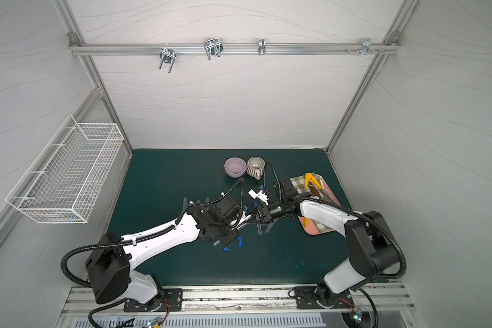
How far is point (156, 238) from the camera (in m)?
0.467
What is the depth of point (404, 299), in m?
0.760
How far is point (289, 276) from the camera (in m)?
0.802
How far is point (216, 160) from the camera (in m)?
1.099
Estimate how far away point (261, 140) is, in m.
1.233
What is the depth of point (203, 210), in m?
0.581
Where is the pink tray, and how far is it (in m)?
(313, 184), 1.061 m
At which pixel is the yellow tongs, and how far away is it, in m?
(308, 177), 1.067 m
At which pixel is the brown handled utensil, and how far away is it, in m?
(314, 191), 1.039 m
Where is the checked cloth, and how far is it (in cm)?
(299, 181), 108.3 cm
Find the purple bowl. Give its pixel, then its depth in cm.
(235, 167), 112.0 cm
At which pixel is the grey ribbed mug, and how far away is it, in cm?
(255, 165), 107.0 cm
